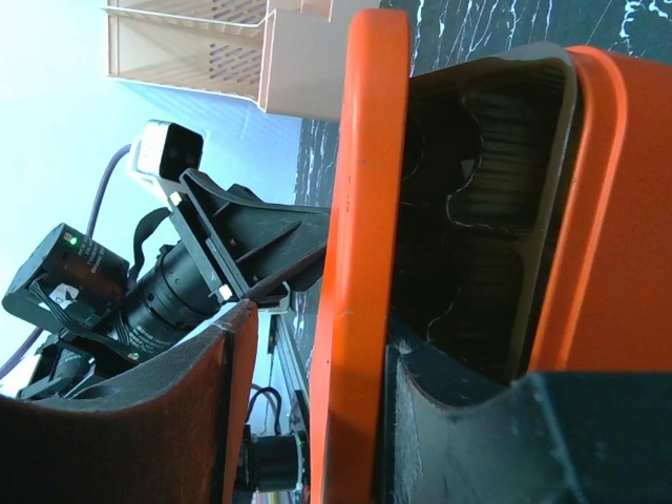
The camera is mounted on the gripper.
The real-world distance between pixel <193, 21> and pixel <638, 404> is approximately 70.5 centimetres.
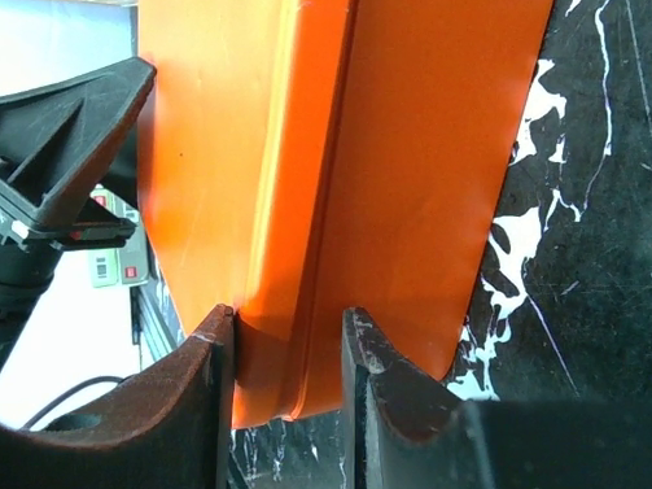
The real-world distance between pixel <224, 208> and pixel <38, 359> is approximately 69.9 centimetres.
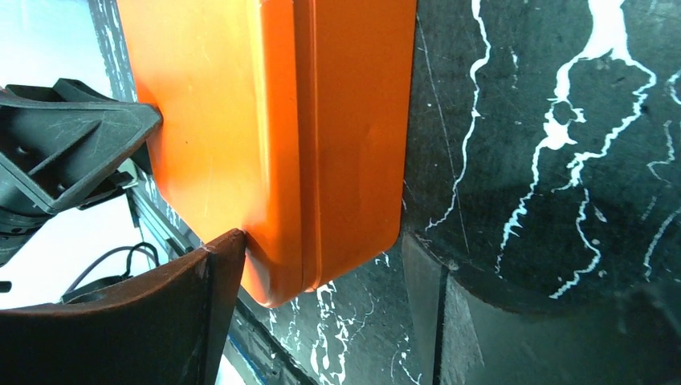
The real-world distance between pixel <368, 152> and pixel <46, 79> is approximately 66.2 centimetres.
